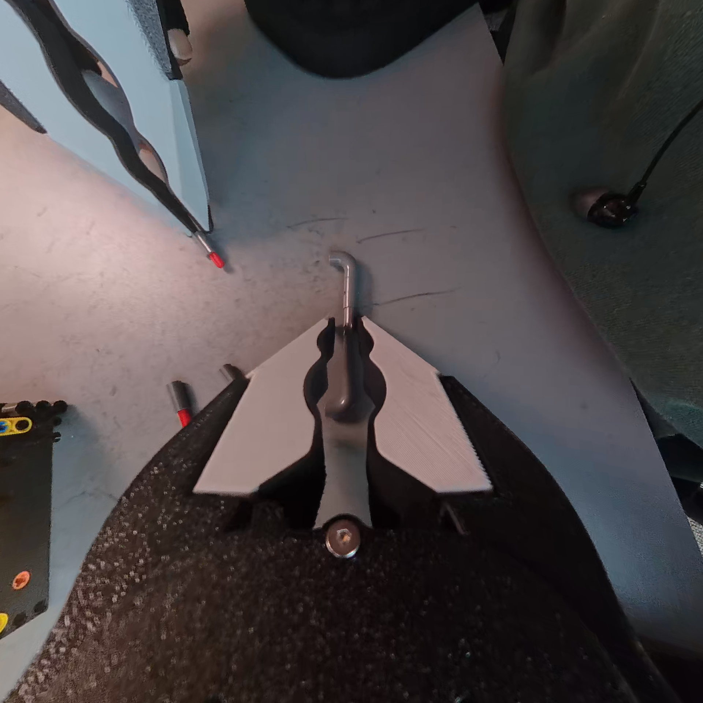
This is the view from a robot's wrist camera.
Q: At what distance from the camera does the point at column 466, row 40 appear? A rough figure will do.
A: Approximately 0.17 meters.
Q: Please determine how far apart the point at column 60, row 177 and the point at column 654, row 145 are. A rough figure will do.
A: Approximately 0.31 meters.
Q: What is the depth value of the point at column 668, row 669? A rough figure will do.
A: Approximately 0.12 meters.
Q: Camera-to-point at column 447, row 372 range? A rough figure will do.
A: Approximately 0.15 meters.
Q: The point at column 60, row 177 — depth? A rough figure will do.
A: Approximately 0.19 meters.
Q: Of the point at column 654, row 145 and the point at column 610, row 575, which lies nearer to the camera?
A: The point at column 654, row 145.
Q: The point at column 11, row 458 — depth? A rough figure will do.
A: Approximately 0.14 meters.
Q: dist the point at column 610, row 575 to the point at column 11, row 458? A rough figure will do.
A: Approximately 0.28 meters.
